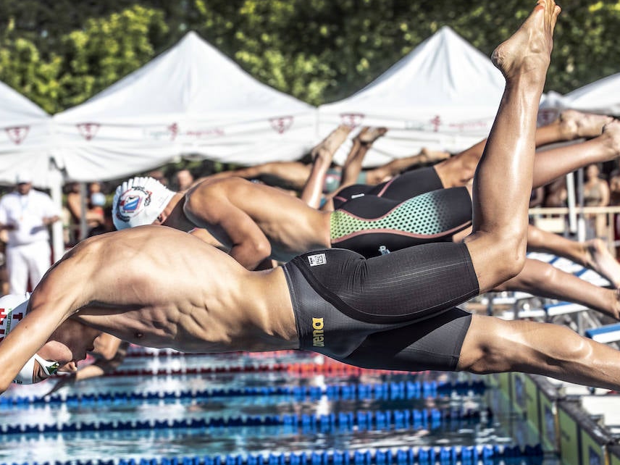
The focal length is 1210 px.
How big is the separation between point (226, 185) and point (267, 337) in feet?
5.77

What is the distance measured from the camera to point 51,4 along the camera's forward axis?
2452 inches

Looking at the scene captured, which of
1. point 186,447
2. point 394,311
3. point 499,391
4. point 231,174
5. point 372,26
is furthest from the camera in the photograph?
point 372,26

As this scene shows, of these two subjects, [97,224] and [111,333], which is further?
[97,224]

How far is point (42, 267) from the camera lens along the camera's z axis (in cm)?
1445

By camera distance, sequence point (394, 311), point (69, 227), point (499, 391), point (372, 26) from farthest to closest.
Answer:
point (372, 26) > point (69, 227) > point (499, 391) > point (394, 311)

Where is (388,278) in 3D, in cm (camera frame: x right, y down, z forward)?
(26, 15, 392)

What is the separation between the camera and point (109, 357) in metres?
4.86

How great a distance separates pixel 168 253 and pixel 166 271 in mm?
63

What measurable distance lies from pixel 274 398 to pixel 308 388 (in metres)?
0.36

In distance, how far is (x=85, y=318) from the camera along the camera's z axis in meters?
3.99

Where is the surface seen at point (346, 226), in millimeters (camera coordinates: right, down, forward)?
(173, -29, 5706)

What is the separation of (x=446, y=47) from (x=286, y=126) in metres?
2.46

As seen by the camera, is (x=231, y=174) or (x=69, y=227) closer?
(x=231, y=174)

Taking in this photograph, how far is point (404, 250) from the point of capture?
406 cm

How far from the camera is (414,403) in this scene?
36.1 ft

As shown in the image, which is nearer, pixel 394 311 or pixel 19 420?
pixel 394 311

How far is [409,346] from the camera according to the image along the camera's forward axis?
4129 millimetres

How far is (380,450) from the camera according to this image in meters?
8.74

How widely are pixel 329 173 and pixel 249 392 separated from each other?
403 inches

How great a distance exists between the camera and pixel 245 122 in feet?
47.9

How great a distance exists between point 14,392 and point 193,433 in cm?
301

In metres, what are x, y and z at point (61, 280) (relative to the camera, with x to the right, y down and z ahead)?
(-0.76, 0.15, 3.71)
